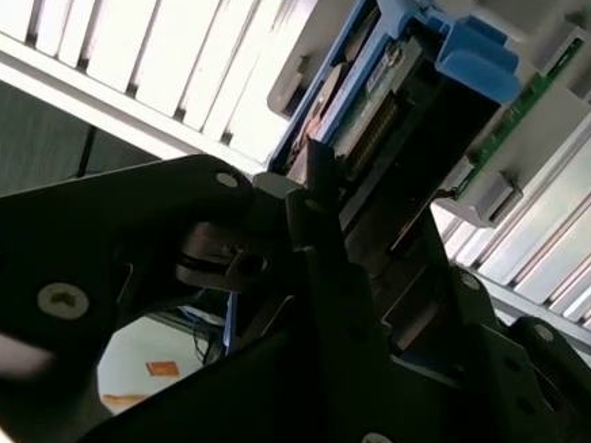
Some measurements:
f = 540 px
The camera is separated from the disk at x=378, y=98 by 0.149 m.
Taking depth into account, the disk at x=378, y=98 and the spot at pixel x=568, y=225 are 0.348 m apart.
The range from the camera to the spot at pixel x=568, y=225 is 0.430 m.
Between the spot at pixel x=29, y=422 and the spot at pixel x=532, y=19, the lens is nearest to the spot at pixel x=29, y=422.
